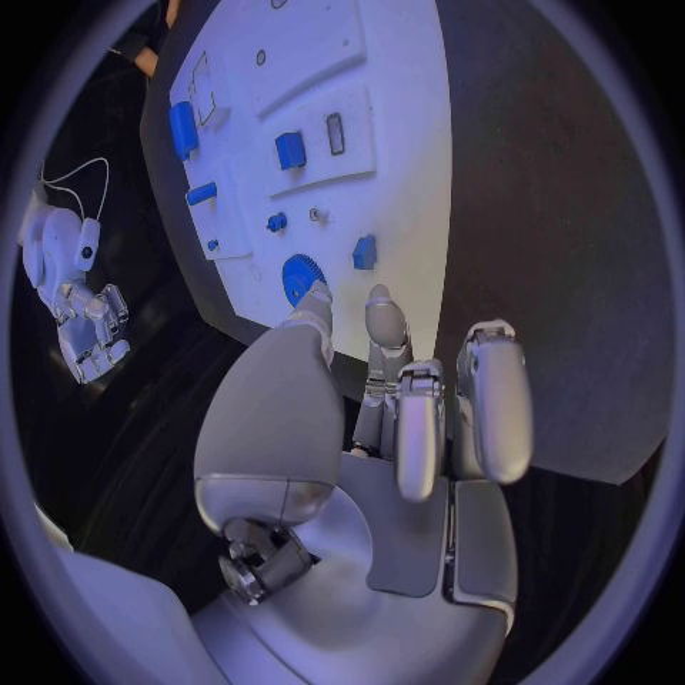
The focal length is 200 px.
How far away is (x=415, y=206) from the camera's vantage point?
0.120 metres

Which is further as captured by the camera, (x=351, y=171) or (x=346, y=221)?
(x=346, y=221)

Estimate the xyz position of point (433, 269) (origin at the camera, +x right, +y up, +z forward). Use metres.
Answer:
(0.069, 0.047, 0.139)

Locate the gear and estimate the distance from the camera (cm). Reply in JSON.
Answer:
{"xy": [301, 273], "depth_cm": 19.2}

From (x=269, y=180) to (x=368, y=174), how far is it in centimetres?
10.1

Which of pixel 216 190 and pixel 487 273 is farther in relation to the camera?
pixel 216 190

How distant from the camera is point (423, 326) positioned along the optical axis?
0.172 meters

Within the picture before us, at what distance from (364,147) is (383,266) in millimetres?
78

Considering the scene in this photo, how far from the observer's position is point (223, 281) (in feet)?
1.061

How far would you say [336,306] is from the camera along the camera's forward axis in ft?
0.687

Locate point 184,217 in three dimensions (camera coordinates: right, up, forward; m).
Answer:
(-0.330, 0.207, 0.284)

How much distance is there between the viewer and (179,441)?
53.8cm

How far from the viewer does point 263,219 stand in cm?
19.1

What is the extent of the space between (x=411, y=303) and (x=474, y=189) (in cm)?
9.1

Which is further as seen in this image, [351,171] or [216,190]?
[216,190]

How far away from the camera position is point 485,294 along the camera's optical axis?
128 mm

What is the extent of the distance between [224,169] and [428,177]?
22.8cm

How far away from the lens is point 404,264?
0.149 m

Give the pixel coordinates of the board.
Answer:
[400,87]
